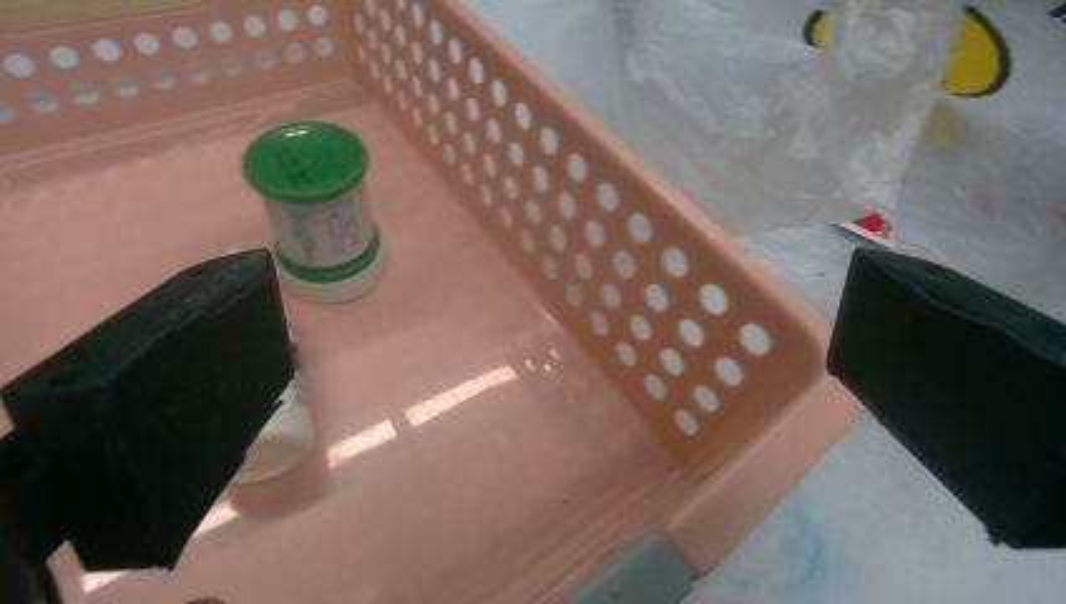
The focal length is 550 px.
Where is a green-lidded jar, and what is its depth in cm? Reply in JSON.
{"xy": [307, 157], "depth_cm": 17.8}
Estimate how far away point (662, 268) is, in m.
0.157
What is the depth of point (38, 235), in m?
0.213
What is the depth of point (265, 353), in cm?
7.7
